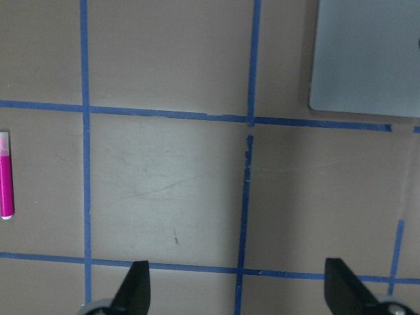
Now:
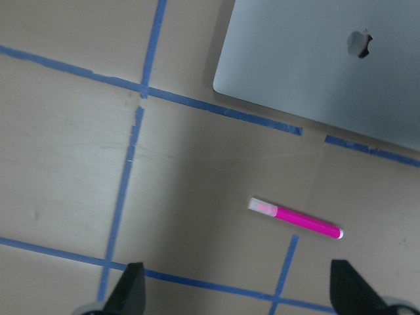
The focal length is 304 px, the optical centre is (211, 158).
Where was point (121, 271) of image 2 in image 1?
[251, 275]
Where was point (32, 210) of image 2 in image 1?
[173, 237]
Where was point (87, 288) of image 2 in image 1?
[226, 295]
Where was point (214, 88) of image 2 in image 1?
[311, 107]
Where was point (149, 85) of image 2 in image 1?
[254, 115]
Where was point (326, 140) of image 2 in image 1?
[415, 131]
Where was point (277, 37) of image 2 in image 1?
[358, 54]
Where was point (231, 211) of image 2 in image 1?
[340, 208]
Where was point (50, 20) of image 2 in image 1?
[168, 80]
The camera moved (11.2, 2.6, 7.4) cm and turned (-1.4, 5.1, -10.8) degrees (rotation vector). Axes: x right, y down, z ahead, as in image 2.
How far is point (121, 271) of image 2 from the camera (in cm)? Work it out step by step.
In image 1: (251, 275)
Lens distortion: small
With the camera's turn undone = (251, 275) rotated by (1.4, -5.1, 10.8) degrees = (202, 269)
Parallax in x = 202 - 121 = 81 px
Pixels from centre = 202 - 211 = -9 px
Depth = (focal length · move right - pixels from centre · move ahead) / parallax = (304 · 11.2 - (-9) · 7.4) / 81 = (3404.8 - (-66.6)) / 81 = 3471.4 / 81 = 42.9 cm
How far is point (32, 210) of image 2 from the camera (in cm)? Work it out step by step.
In image 1: (173, 237)
Lens distortion: small
With the camera's turn undone = (173, 237) rotated by (1.4, -5.1, 10.8) degrees = (132, 219)
Parallax in x = 132 - 32 = 100 px
Pixels from centre = 132 - 211 = -79 px
Depth = (focal length · move right - pixels from centre · move ahead) / parallax = (304 · 11.2 - (-79) · 7.4) / 100 = (3404.8 - (-584.6)) / 100 = 3989.4 / 100 = 39.9 cm
